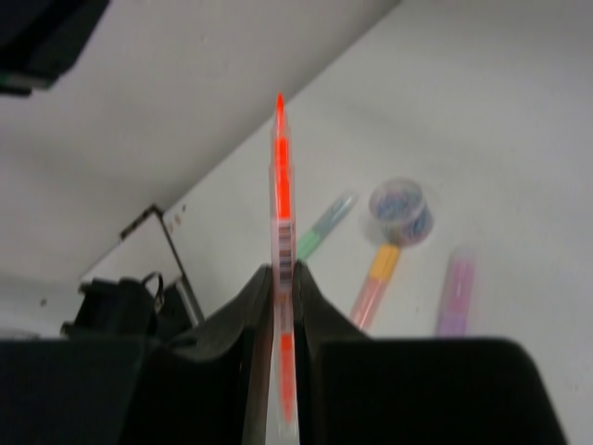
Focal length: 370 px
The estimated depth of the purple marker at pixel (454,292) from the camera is 0.350m.
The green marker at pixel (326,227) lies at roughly 0.474m from the camera.
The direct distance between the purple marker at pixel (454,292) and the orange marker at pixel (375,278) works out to 0.081m.
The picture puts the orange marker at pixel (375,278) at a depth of 0.397m.
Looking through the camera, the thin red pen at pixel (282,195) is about 0.142m away.
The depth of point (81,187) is 0.639m.
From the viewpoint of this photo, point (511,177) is 0.396m away.
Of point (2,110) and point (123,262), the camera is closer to point (2,110).
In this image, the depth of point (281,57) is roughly 0.678m.
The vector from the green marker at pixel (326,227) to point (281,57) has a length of 0.382m.
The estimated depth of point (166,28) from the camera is 0.570m.
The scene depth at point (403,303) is 0.380m.
